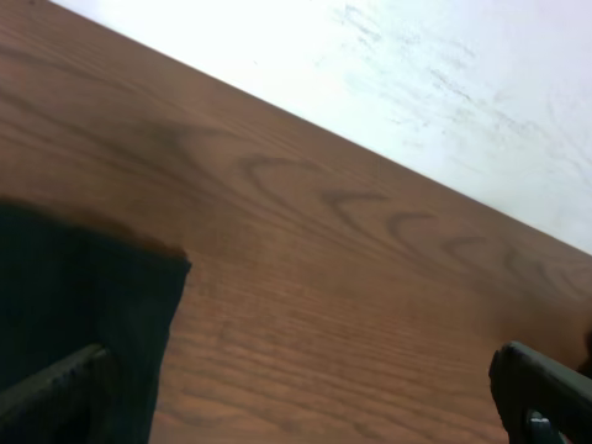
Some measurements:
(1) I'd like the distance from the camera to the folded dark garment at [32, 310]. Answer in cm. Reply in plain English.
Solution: The z-distance from the camera to the folded dark garment at [32, 310] is 27.0 centimeters.
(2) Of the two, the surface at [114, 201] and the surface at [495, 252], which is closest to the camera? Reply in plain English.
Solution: In this photo, of the surface at [114, 201] and the surface at [495, 252], the one closer to the camera is the surface at [114, 201].
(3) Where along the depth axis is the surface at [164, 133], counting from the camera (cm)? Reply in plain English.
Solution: Relative to the camera, the surface at [164, 133] sits at a depth of 40.0 centimeters.
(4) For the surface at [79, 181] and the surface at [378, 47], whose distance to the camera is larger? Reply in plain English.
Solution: Checking the surface at [79, 181] against the surface at [378, 47], the farther from the camera turns out to be the surface at [378, 47].
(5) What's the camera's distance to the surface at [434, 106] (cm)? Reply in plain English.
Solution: The picture puts the surface at [434, 106] at a depth of 47.2 centimeters.
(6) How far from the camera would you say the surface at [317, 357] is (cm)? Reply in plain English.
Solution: In camera coordinates, the surface at [317, 357] has a depth of 39.1 centimeters.
